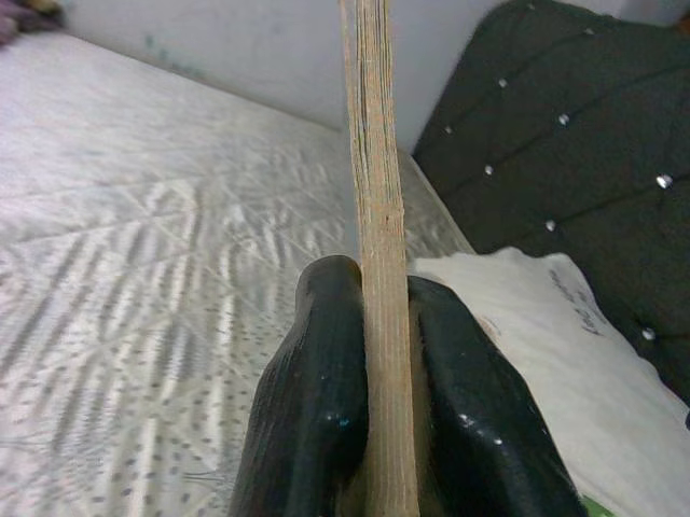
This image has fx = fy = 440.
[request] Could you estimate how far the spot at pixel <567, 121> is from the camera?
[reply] Looks like 35.7 inches.
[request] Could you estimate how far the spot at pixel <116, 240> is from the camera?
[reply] Looks like 24.8 inches.
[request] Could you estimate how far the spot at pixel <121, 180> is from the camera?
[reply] Looks like 29.4 inches.
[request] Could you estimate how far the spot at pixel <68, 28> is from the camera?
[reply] Looks like 45.7 inches.
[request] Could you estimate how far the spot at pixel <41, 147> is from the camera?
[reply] Looks like 28.9 inches.
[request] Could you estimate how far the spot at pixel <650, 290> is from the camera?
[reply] Looks like 27.2 inches.
